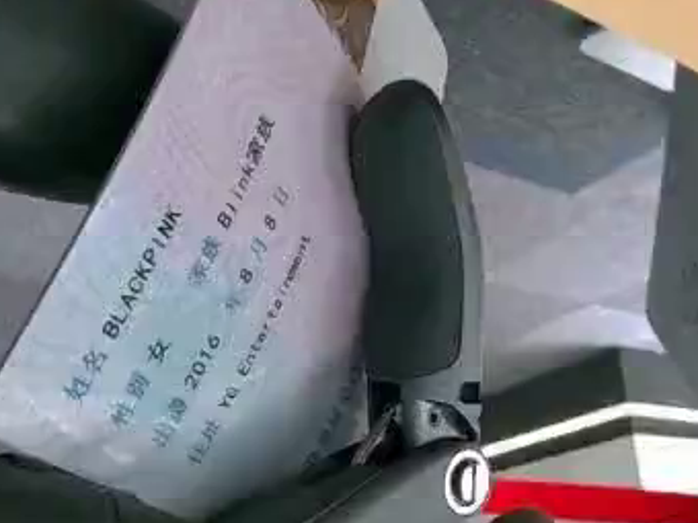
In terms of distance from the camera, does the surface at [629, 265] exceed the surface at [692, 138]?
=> yes
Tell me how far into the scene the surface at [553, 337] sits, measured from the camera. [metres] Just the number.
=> 2.97
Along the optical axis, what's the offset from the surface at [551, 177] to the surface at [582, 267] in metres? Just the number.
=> 0.48
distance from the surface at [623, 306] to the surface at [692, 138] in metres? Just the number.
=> 1.50
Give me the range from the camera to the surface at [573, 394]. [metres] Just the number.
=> 3.22
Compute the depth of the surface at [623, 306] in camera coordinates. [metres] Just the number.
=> 2.73
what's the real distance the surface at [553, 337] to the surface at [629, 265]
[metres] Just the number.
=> 0.60
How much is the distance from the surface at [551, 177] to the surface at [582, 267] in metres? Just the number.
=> 0.56
